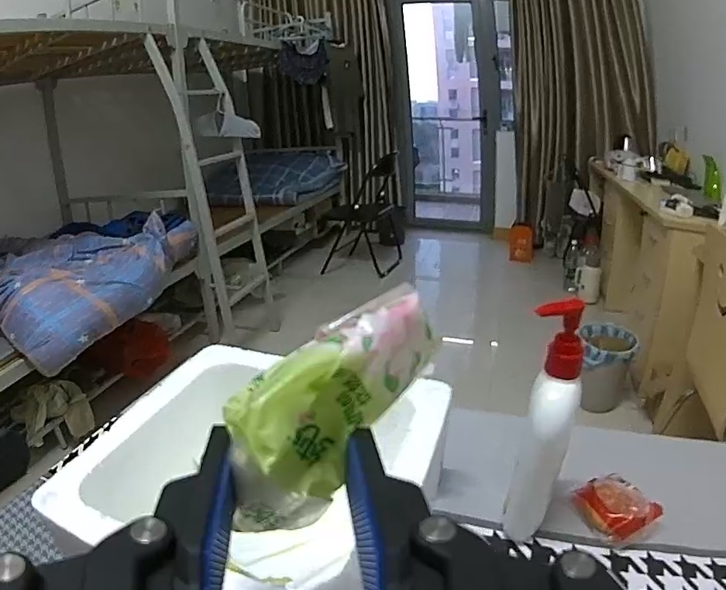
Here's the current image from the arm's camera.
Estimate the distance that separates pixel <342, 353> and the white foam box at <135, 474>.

7.0 inches.

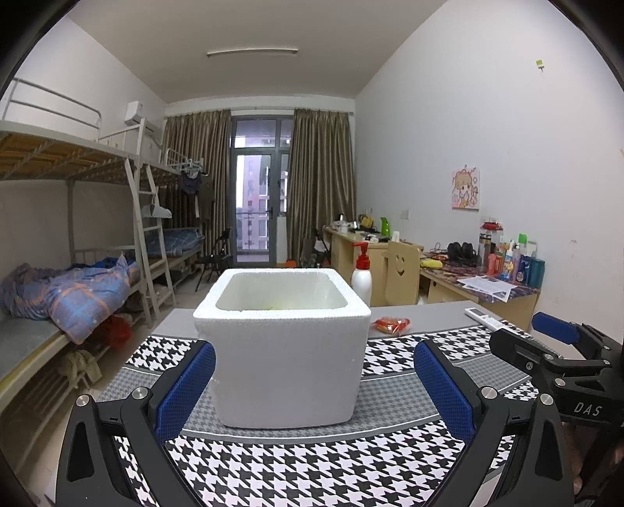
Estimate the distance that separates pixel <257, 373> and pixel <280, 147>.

152.5 inches.

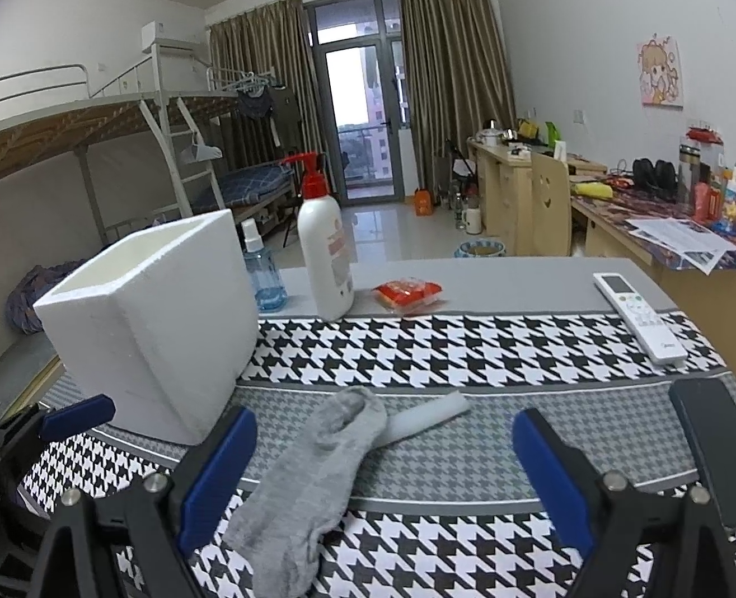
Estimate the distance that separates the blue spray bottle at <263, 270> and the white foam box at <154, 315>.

8.4 inches.

